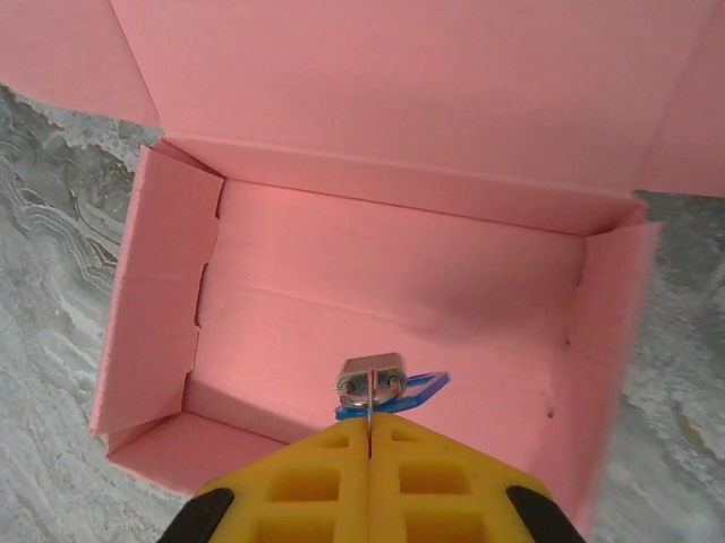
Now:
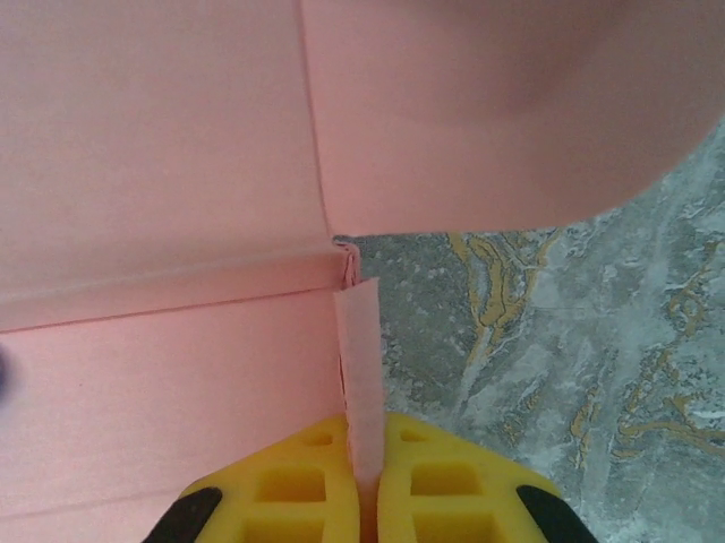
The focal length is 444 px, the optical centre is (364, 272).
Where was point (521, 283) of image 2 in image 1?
out of view
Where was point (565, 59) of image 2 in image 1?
out of view
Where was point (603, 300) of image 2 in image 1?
out of view
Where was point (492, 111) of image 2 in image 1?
out of view
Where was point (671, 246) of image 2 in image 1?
out of view
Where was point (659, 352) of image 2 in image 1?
out of view
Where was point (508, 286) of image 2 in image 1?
out of view
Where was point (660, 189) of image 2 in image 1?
out of view
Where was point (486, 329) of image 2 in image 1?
out of view
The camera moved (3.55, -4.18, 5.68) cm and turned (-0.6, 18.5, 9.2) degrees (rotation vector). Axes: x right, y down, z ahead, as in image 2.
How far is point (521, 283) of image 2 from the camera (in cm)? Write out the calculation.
In image 1: out of view, so can't triangulate
Depth ≈ 11.0 cm
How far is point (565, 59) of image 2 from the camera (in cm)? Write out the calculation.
In image 1: out of view, so can't triangulate
Depth ≈ 10.7 cm
